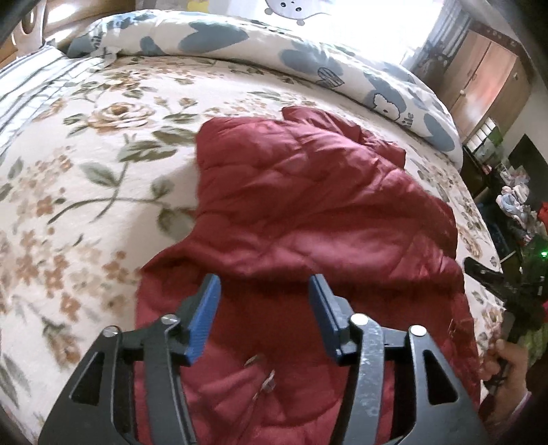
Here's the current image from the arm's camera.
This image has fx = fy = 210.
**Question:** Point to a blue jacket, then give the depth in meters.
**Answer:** Blue jacket not found.

**Question:** Pixel column 331, row 61 or the dark red quilted jacket at column 308, row 205, farther from camera?
**Answer:** Pixel column 331, row 61.

**Question:** What's the depth to pixel column 240, row 350 (meters)?
**Answer:** ~0.131 m.

